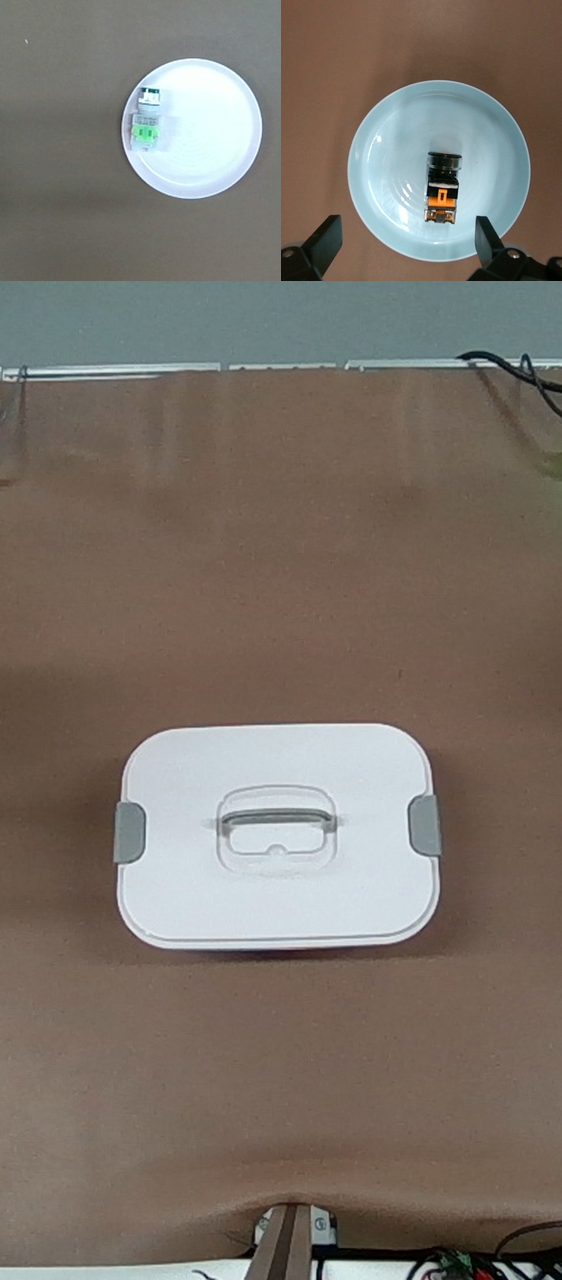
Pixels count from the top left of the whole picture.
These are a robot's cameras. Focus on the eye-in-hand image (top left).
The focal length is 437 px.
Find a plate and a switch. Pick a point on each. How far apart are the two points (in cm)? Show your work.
Plate: pixel (217, 134), depth: about 59.2 cm
Switch: pixel (147, 117), depth: about 56.3 cm
Difference across the image: about 9.5 cm
Depth difference = 59.2 - 56.3 = 2.9 cm
Distance = sqrt(difference across the image^2 + depth difference^2) = sqrt(9.5^2 + 2.9^2) = 9.9 cm
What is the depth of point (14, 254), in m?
0.644
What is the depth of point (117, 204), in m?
0.622
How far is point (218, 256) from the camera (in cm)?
64.1
